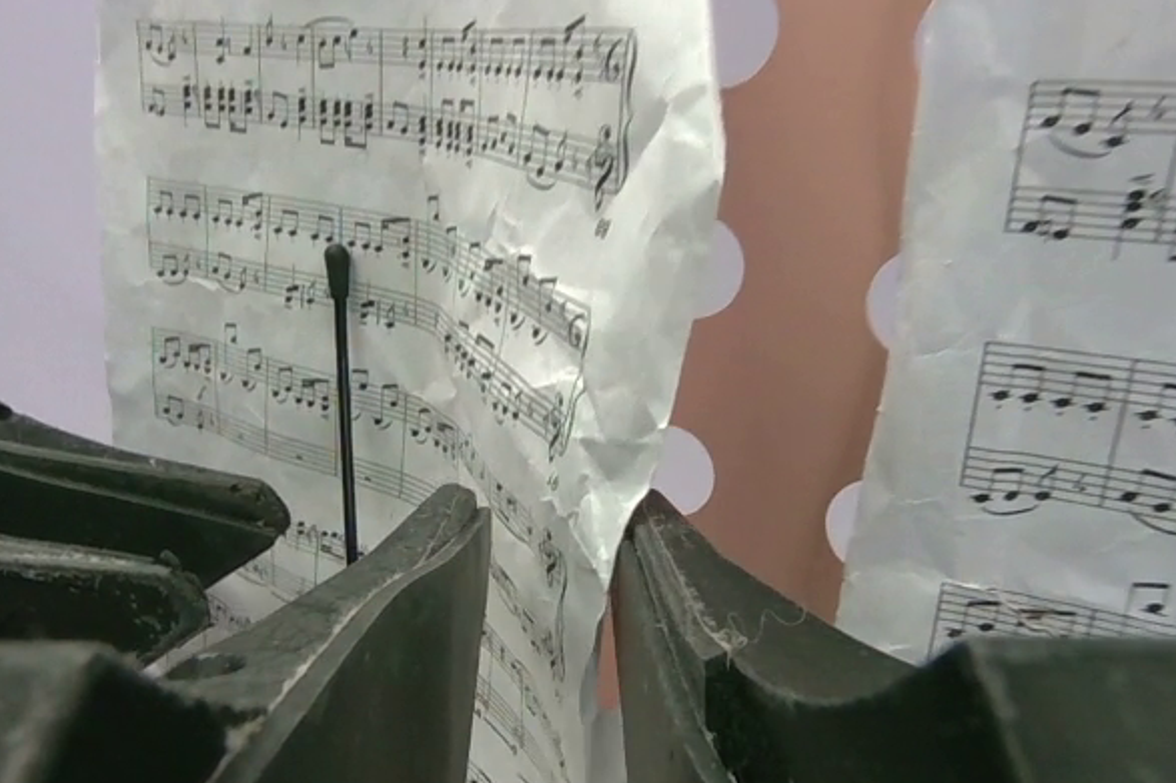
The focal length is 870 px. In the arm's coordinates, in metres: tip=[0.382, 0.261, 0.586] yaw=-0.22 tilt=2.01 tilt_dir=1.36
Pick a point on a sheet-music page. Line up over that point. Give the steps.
Sheet-music page: at (1144, 475)
Spot straight below the gripper: (544, 577)
Offset right in the picture ≈ 0.097 m
Offset up in the picture ≈ -0.007 m (measured in the arm's xy plane; from this camera angle, the point appears above the landing spot)
Picture right, in the arm's axes = (cos(yaw), sin(yaw)) = (cos(-0.22), sin(-0.22)) = (0.976, -0.218)
Picture up, in the arm's axes = (-sin(yaw), cos(yaw)) = (0.218, 0.976)
Move = offset right × picture right + offset up × picture up = 0.097 × (0.976, -0.218) + (-0.007) × (0.218, 0.976) = (0.093, -0.028) m
Goal = tip + move = (0.382, 0.261) + (0.093, -0.028) = (0.475, 0.233) m
Distance to move = √(0.093² + (-0.028)²) = 0.097 m
Lined up before moving (within 0.02 m)? 0.097 ≥ 0.02, so no
